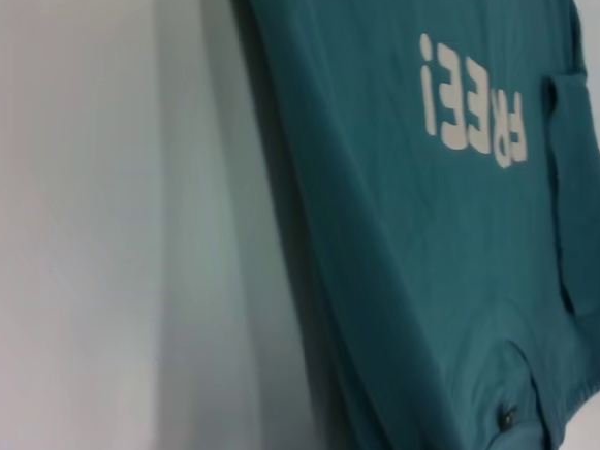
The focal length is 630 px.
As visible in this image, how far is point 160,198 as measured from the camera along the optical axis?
0.766ft

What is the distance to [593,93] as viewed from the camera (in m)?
0.704

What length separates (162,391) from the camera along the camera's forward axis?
0.751 ft

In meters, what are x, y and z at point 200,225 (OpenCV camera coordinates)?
(-0.039, 0.000, 0.249)

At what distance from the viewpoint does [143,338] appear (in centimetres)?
22.4

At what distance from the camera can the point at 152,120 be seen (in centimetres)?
23.3

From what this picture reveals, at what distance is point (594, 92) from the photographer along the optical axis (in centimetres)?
71.1

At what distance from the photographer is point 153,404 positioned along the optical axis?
22.6cm

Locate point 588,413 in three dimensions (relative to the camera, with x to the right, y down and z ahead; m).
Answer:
(0.250, 0.164, 0.552)

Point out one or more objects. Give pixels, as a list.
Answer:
- white table (109, 235)
- shirt (408, 235)
- collar label (508, 416)

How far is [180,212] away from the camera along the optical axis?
0.240 meters
